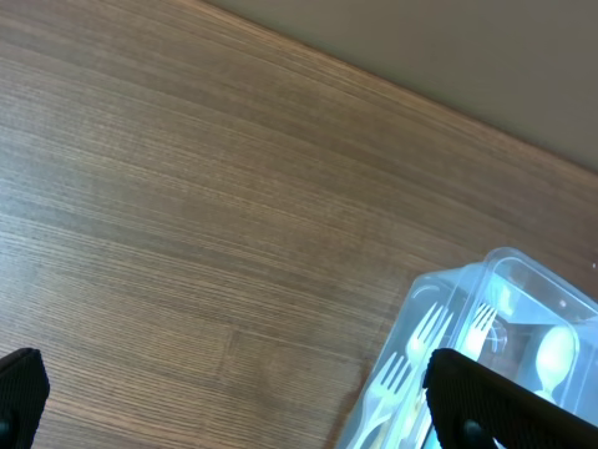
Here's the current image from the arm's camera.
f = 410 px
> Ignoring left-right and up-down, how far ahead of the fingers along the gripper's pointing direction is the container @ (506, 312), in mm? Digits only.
240
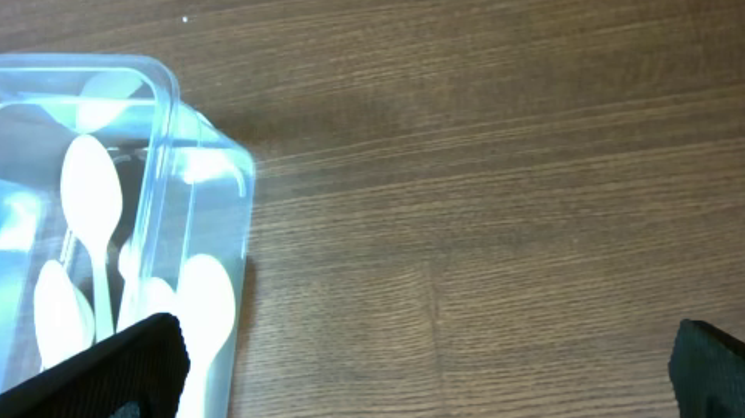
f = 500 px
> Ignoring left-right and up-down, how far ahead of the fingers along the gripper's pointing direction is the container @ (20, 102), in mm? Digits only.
159
